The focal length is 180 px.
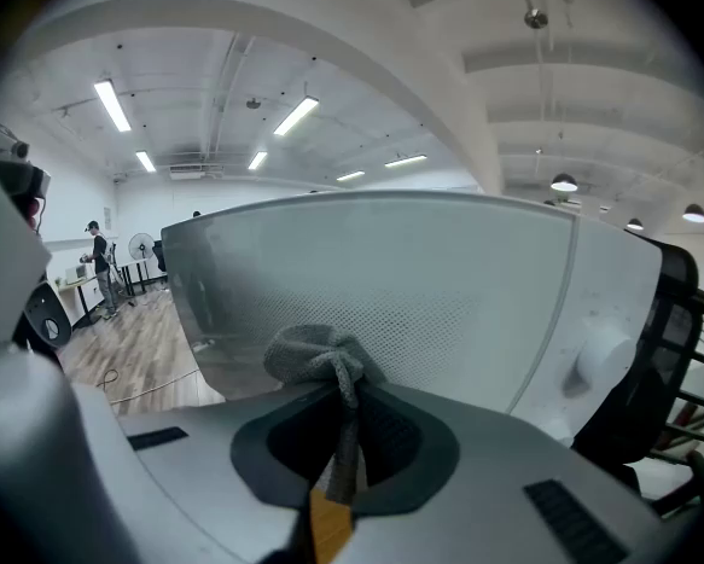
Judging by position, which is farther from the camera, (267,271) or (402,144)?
(402,144)

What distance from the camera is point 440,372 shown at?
105mm

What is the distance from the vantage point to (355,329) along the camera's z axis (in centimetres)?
11.4

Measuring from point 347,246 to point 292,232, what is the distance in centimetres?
3.7

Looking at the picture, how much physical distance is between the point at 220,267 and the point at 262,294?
51 mm

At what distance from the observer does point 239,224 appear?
0.405ft

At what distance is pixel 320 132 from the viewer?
3819 mm

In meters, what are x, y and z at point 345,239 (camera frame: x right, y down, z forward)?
(-0.004, -0.025, 0.106)

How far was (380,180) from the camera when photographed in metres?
5.475

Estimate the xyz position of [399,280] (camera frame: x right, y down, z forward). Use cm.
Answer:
(2.7, -0.1, 10.3)

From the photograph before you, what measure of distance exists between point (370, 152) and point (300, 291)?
20.549ft

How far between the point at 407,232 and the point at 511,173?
6641 millimetres

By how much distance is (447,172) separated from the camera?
14.117 ft

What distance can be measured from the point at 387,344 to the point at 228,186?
630.2cm

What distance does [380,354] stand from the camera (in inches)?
4.39

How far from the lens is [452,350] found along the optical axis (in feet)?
0.333

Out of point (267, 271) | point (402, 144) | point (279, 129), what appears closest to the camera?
point (267, 271)

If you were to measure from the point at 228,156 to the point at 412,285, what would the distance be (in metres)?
6.330

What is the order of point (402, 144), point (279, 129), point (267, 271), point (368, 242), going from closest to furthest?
point (368, 242), point (267, 271), point (279, 129), point (402, 144)

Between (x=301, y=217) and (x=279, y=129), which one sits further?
(x=279, y=129)

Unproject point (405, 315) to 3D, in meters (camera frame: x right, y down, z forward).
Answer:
(0.032, 0.020, 0.105)

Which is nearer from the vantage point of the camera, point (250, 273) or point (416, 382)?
point (416, 382)

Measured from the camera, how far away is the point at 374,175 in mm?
5424
